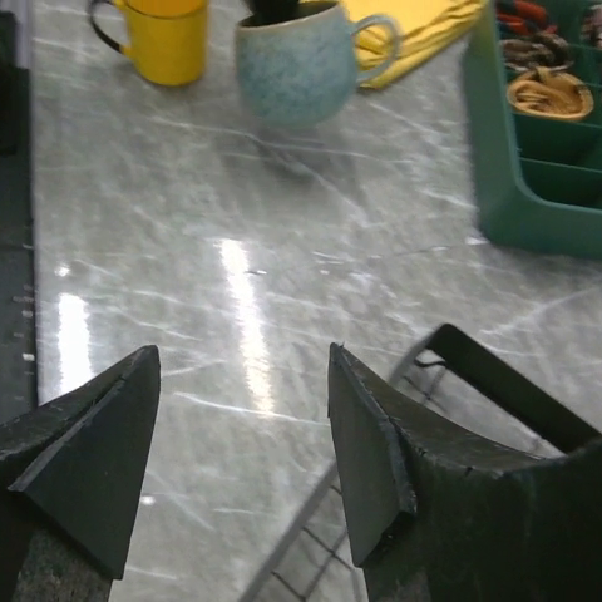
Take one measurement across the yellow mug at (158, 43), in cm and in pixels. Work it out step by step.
True span ~ 10.8 cm
Opposite edges: (107, 43), (206, 43)
Span in pixels = 206 - 107 = 99 px
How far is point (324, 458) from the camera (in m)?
0.388
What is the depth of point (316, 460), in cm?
38.6
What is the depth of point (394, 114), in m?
0.554
